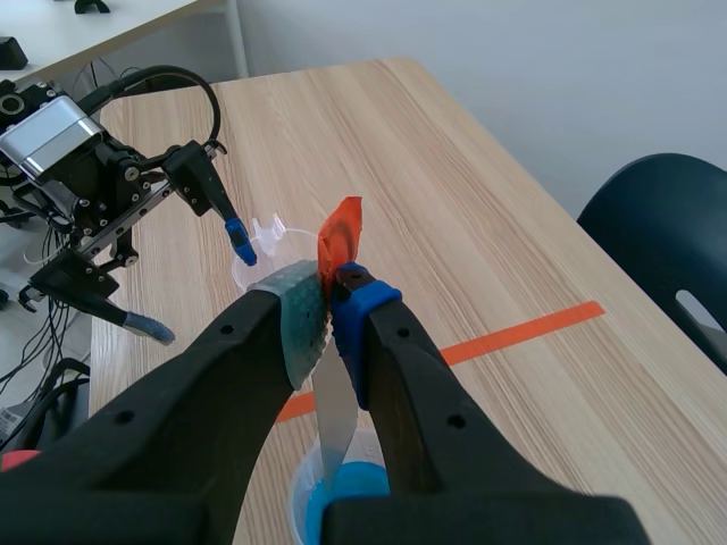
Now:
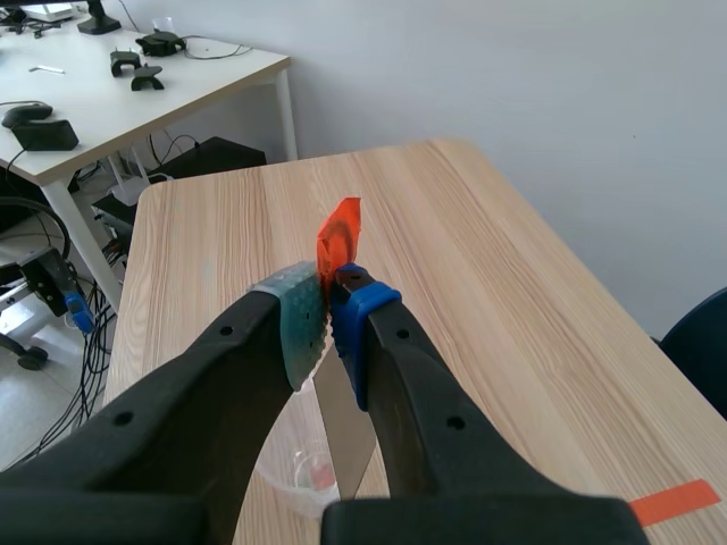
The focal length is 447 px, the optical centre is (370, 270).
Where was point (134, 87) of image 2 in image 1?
[78, 10]
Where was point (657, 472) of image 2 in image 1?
[561, 301]
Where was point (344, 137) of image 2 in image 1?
[297, 68]
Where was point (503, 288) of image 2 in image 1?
[444, 178]
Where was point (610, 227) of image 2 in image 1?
[544, 144]
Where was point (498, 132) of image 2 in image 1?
[442, 56]
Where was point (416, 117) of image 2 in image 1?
[365, 44]
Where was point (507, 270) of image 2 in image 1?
[447, 164]
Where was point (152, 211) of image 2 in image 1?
[118, 128]
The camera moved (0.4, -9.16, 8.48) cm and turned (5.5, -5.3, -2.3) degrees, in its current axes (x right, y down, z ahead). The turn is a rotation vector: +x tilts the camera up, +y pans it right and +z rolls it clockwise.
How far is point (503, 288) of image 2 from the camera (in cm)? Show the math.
Same point in image 1: (444, 178)
Lens distortion: small
Corrected for the turn = (444, 178) rotated by (-5.5, 5.3, 2.3) degrees = (489, 224)
Shift in y = 224 - 288 = -64 px
Pixels from centre = 224 - 270 = -46 px
Depth = (focal length * move down - pixels from centre * move ahead) / shift = (447 * (-9.16) - (-46) * 8.48) / (-64) = (-4094.52 - (-390.08)) / (-64) = -3704.44 / (-64) = 57.9 cm
